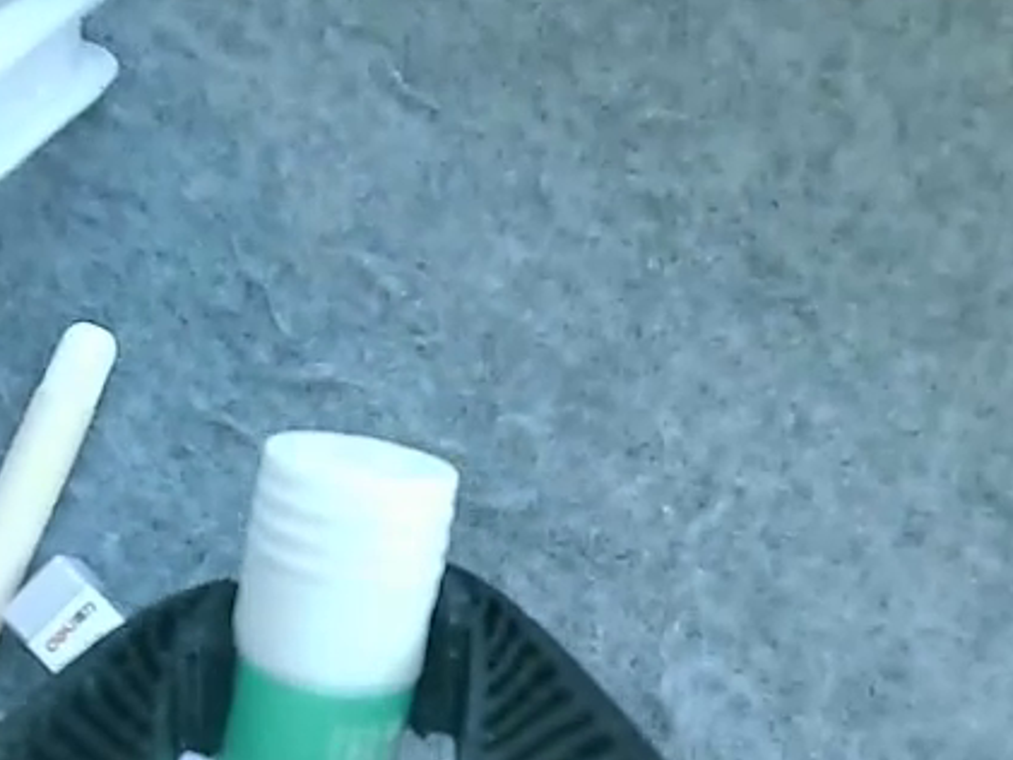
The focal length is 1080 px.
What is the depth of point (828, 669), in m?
0.211
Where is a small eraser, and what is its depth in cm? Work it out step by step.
Location: (58, 614)
Opposite edges: (24, 644), (98, 581)
Span in pixels = √((98 - 24)² + (644 - 581)²) = 97 px
Real span ≈ 1.7 cm
Depth = focal length × real span / span in pixels = 1080 × 1.7 / 97 = 18.9 cm
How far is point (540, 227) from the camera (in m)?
0.229
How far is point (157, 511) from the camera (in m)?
0.219
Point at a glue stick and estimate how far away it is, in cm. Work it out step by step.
Location: (352, 511)
Opposite edges: (233, 698), (404, 727)
Span in pixels = √((404 - 233)² + (727 - 698)²) = 173 px
Real span ≈ 1.8 cm
Depth = focal length × real span / span in pixels = 1080 × 1.8 / 173 = 11.2 cm
